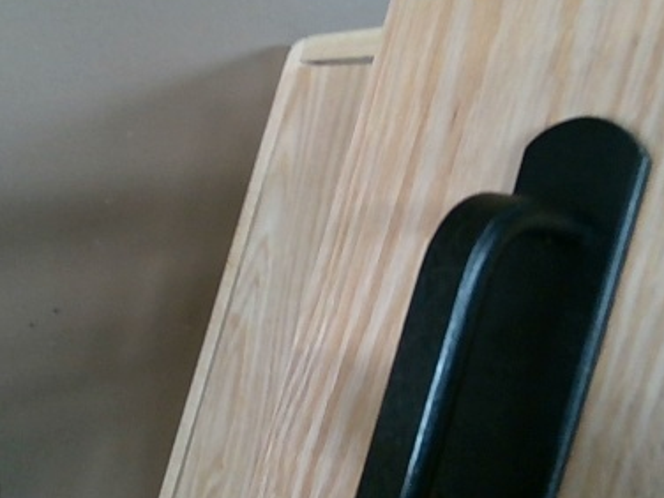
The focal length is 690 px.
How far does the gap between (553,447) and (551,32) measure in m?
0.102

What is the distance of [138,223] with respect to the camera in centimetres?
35.3

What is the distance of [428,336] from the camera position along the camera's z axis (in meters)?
0.135

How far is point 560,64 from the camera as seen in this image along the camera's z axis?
0.178 metres

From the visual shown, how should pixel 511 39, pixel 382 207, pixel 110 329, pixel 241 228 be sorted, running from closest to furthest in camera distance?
pixel 511 39, pixel 382 207, pixel 110 329, pixel 241 228

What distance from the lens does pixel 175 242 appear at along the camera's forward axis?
36.8 centimetres

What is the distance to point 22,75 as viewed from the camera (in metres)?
0.304

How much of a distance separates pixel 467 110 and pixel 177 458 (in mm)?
277

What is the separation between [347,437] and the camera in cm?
20.6

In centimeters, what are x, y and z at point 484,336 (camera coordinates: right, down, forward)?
(3.6, 2.1, 17.1)

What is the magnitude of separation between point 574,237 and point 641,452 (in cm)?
4.6

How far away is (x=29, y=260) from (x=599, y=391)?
26.7cm

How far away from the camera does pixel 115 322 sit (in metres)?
0.356

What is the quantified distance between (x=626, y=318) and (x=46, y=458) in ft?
0.997

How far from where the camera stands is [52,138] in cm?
31.7

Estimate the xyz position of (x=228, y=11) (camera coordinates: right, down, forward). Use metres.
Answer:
(-0.055, -0.127, 0.359)

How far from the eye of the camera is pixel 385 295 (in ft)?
0.678

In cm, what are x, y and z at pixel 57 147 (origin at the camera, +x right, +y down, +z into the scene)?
(-13.4, -5.0, 32.0)

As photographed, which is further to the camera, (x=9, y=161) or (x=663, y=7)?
(x=9, y=161)

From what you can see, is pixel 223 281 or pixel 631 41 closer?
pixel 631 41

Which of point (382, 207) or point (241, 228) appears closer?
point (382, 207)

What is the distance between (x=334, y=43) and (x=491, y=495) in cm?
25.3

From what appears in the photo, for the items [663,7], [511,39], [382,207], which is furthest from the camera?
[382,207]
